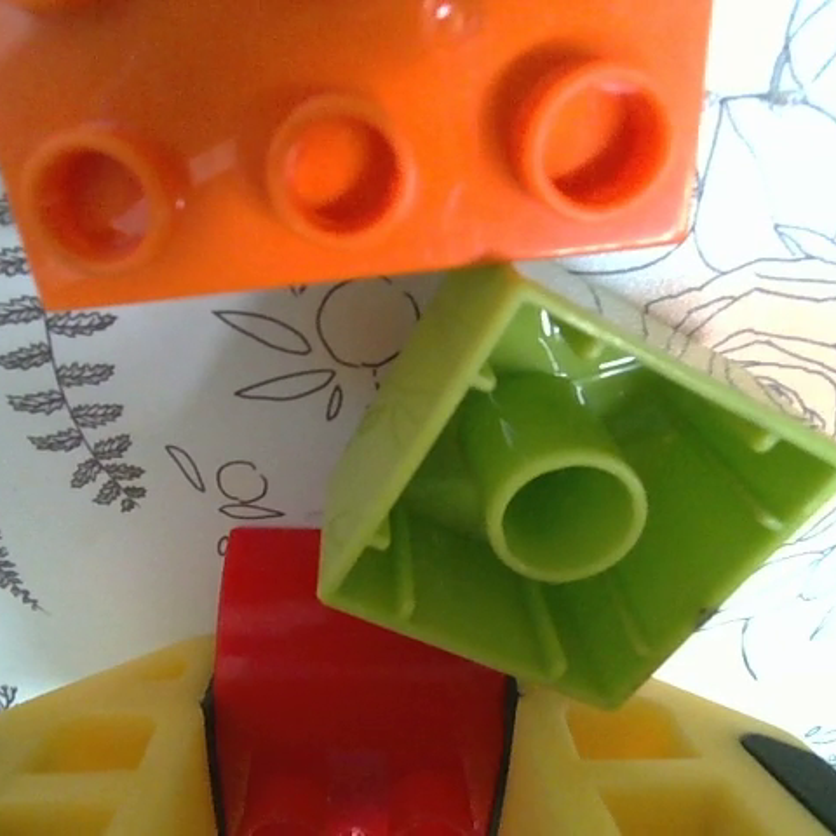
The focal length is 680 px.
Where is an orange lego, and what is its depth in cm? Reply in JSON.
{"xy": [190, 147], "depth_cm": 4.5}
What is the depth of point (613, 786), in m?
0.057
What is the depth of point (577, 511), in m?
0.061
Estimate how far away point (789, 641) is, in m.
0.090
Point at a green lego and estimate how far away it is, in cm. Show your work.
Pixel: (507, 535)
Edge pixels: (379, 399), (729, 593)
Apparent size = √((729 − 379)² + (593 − 399)²) = 400 px
Real size ≈ 3.4 cm
Distance = focal length × real size / apparent size = 680 × 3.4 / 400 = 5.8 cm
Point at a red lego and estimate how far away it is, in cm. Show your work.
Pixel: (357, 730)
Edge pixels: (213, 682), (511, 682)
Apparent size = 511 − 213 = 298 px
Real size ≈ 3.2 cm
Distance = focal length × real size / apparent size = 680 × 3.2 / 298 = 7.3 cm
